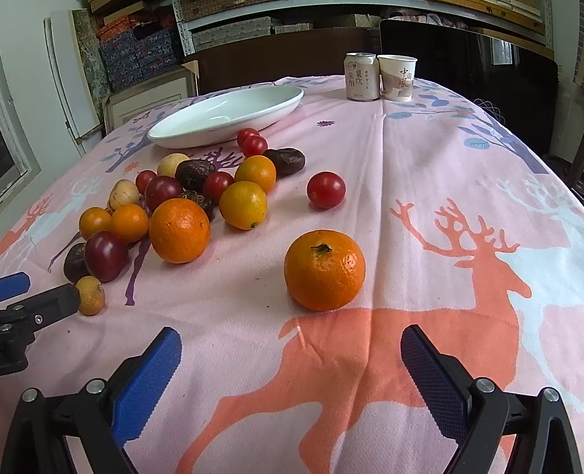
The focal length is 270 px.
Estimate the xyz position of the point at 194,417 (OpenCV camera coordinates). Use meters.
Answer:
(-0.047, 0.086, 0.105)

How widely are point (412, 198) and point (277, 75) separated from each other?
1.155 metres

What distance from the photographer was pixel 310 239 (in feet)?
0.459

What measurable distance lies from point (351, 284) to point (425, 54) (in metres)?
1.202

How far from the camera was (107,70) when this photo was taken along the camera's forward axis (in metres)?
1.149

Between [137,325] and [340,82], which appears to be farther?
[340,82]

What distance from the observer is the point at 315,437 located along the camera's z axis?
9.4cm

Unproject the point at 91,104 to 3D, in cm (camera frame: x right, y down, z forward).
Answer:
(-116.7, -79.6, 113.9)

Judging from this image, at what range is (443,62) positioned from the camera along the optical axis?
6.308ft

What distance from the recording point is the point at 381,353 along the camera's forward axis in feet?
0.397

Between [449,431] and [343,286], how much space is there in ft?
0.276

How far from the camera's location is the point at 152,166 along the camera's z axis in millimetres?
344

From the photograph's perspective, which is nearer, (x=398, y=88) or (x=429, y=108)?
(x=429, y=108)

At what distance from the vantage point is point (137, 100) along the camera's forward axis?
3.815 ft

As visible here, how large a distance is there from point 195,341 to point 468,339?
5.91 inches

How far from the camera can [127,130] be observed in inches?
22.08

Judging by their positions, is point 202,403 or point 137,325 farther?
point 137,325

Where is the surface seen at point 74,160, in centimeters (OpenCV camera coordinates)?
(-119.8, -44.5, 111.0)

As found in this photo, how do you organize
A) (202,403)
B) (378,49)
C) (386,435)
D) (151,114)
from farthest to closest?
(378,49), (151,114), (202,403), (386,435)

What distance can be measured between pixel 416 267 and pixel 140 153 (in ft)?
1.465

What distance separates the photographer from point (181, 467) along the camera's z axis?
3.28 inches

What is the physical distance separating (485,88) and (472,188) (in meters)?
2.540

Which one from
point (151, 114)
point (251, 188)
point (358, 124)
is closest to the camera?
point (251, 188)
